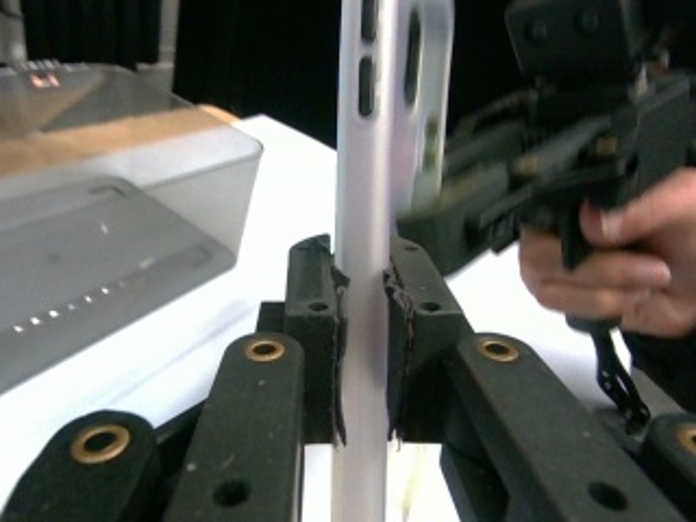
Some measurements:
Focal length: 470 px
The distance of the surface at (103, 368) from the surface at (14, 240) is about 10 cm.
From the viewpoint of this photo, the surface at (14, 240) is 19 cm away.
The actual distance between the surface at (616, 148) and the surface at (636, 257) is close to 7 cm.
The real-world distance between the surface at (175, 357) and the surface at (412, 349) is approximately 24 cm.
Between the surface at (616, 148) and the surface at (636, 257), the nearer to the camera turns out to be the surface at (616, 148).
